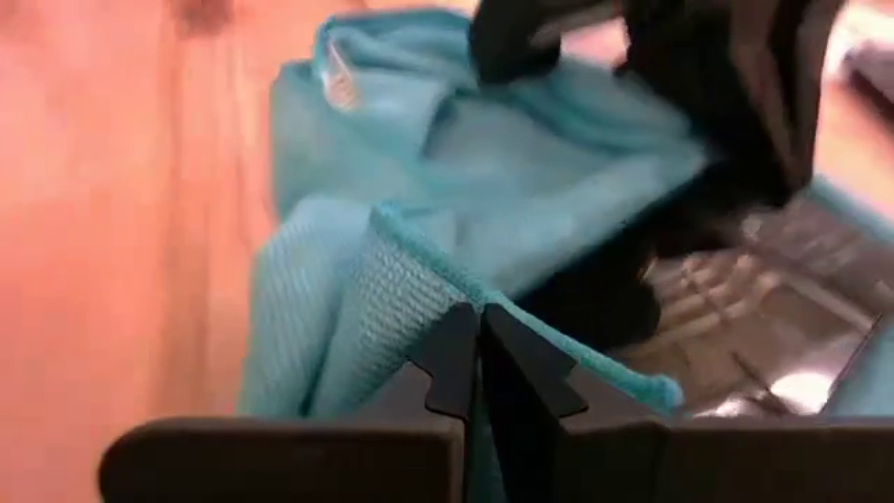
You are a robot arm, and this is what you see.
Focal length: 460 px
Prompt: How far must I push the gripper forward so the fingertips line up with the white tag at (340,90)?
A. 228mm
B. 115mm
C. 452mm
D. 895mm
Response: B

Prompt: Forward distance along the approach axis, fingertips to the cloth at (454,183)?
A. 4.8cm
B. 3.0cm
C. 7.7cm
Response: C

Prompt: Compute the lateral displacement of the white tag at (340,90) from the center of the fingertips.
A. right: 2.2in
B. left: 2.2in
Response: B

